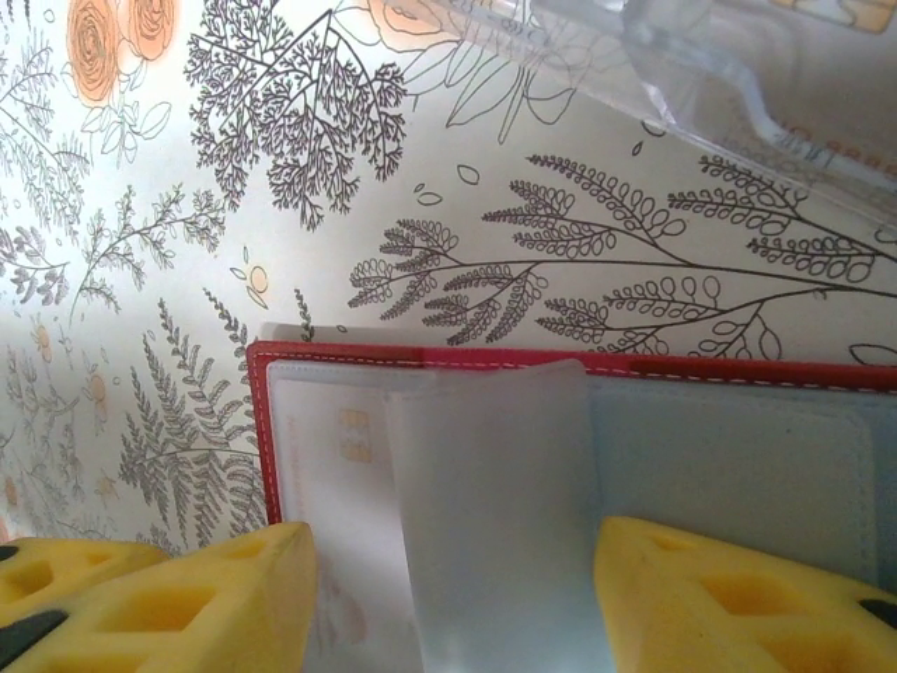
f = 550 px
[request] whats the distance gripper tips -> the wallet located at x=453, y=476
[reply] 0.6 inches
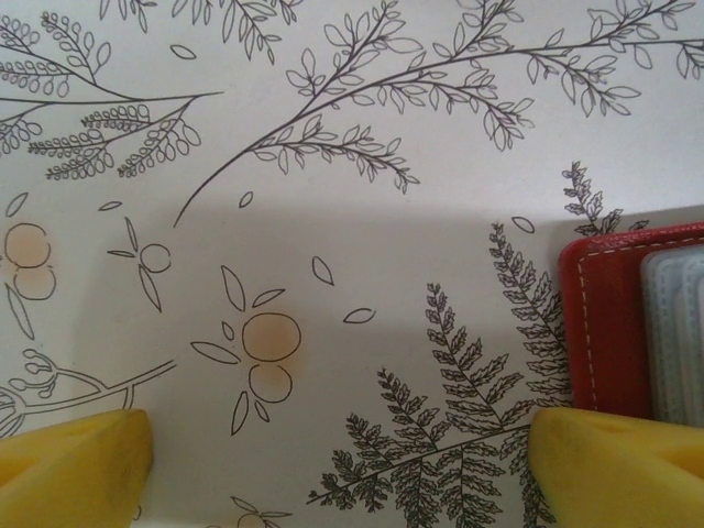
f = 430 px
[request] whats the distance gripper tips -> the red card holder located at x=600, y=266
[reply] 2.3 inches
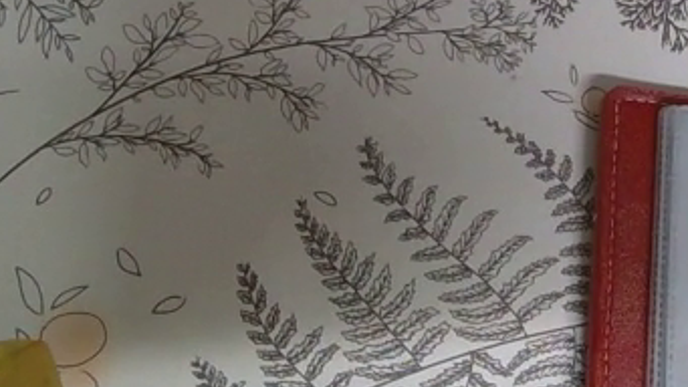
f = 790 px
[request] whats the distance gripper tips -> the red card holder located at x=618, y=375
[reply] 3.7 inches
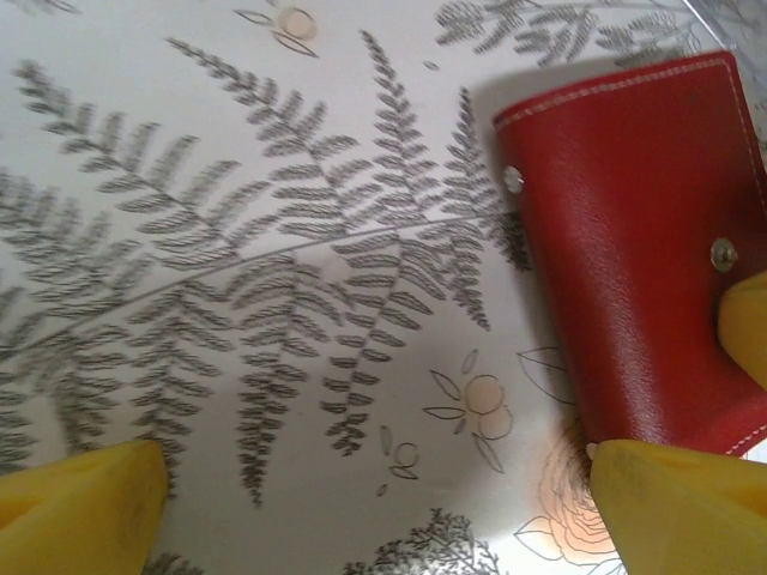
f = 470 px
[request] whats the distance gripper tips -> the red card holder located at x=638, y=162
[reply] 3.5 inches
